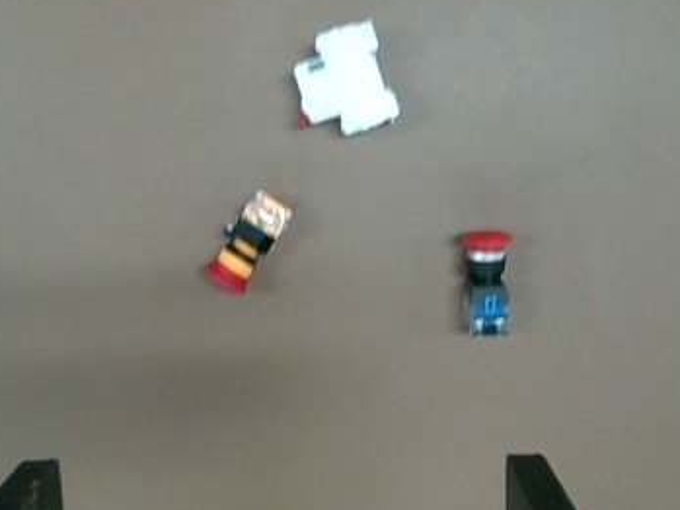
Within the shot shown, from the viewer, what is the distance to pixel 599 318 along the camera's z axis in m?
0.620

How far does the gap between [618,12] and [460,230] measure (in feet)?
0.700

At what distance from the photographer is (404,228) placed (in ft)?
2.000

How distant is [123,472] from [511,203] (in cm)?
38.9

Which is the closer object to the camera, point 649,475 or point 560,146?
point 560,146

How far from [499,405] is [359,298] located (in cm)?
14.6

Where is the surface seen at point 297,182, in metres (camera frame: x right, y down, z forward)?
(-0.034, -0.059, 0.604)

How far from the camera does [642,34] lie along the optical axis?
1.924 ft

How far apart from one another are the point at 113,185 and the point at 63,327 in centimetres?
12.5

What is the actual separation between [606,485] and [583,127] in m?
0.297

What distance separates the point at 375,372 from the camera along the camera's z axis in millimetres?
627

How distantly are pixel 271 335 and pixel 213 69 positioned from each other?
0.221 m

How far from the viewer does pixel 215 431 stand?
0.635 meters

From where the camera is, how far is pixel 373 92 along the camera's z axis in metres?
0.560

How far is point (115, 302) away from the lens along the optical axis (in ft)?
2.031

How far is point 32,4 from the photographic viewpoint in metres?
0.584

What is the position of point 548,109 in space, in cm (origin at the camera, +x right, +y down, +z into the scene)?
(16.6, -11.6, 59.5)

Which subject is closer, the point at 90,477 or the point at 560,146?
the point at 560,146

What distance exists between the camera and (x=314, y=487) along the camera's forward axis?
25.26 inches

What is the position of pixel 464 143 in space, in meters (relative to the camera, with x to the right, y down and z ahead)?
(0.100, -0.090, 0.599)
